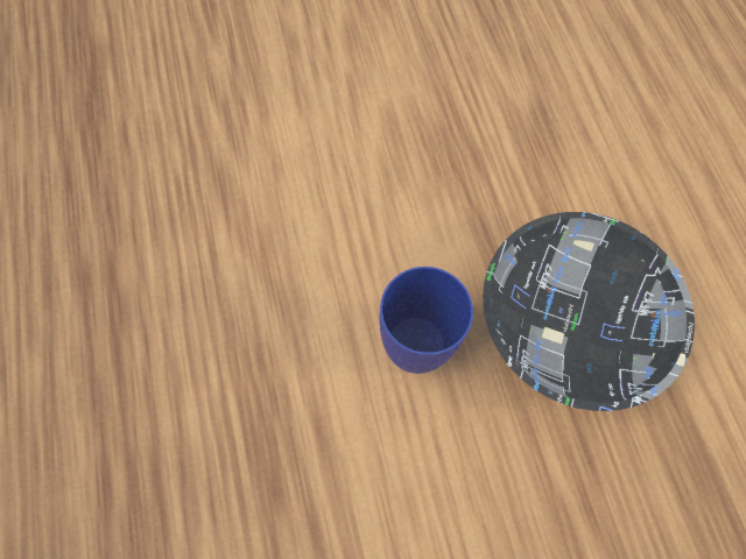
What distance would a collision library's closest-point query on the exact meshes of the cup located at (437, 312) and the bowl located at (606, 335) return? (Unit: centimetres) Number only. 1.7
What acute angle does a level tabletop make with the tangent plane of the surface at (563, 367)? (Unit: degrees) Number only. 35
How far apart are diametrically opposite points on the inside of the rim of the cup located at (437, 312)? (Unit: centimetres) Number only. 4.9
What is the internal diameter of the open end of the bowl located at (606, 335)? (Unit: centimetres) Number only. 12.2
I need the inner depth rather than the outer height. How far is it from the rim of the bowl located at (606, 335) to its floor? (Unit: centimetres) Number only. 3.3
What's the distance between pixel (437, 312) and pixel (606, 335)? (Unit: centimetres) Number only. 11.7
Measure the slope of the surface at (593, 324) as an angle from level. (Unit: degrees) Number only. 0
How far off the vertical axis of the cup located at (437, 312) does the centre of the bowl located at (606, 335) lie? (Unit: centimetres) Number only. 10.7
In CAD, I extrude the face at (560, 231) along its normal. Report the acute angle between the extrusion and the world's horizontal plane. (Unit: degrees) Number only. 37
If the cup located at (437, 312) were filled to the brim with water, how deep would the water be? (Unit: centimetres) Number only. 7.3
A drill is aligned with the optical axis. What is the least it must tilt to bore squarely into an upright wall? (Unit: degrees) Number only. 68
